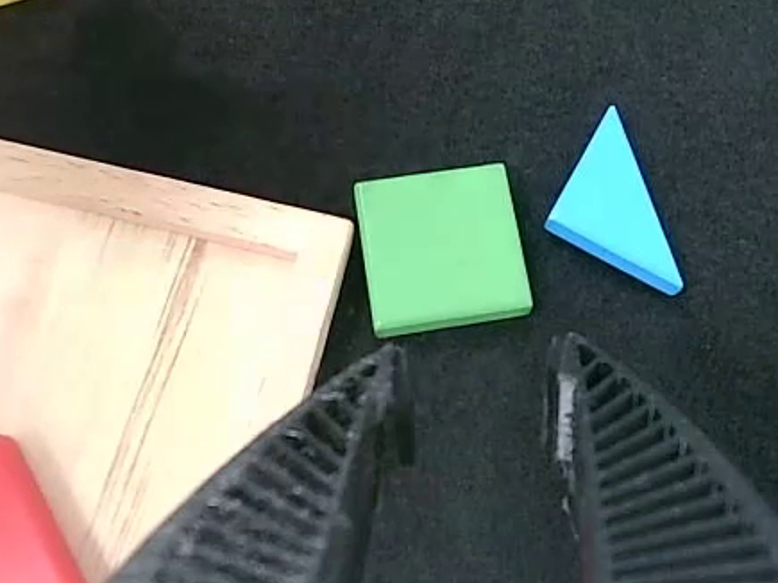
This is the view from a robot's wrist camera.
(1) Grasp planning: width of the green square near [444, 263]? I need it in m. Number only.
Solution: 0.035
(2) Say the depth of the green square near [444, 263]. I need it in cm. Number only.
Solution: 18.0
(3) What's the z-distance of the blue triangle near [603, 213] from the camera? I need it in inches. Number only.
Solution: 7.3
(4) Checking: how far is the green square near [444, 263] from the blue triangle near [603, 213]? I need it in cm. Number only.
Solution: 3.9
